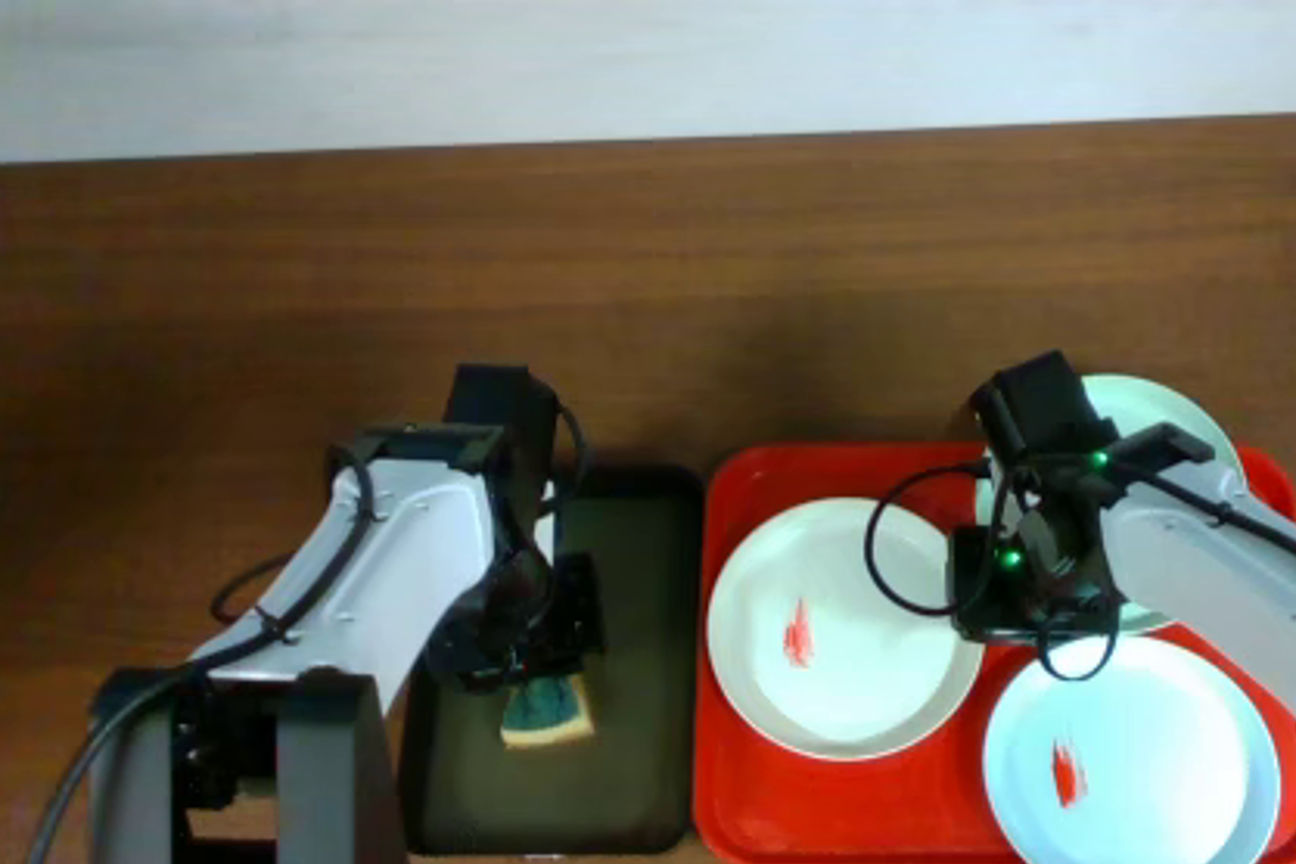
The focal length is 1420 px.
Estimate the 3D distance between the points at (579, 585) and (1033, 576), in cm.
26.5
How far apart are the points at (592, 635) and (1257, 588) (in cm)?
40.6
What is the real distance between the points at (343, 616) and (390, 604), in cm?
2.5
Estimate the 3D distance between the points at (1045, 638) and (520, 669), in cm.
30.9
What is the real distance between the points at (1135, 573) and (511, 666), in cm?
36.8
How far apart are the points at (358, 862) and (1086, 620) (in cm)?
49.0
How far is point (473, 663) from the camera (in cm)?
81.3
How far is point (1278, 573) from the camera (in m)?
0.564
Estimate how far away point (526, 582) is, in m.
0.754
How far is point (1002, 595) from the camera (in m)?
0.833
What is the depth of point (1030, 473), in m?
0.762
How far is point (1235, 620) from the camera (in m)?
0.583
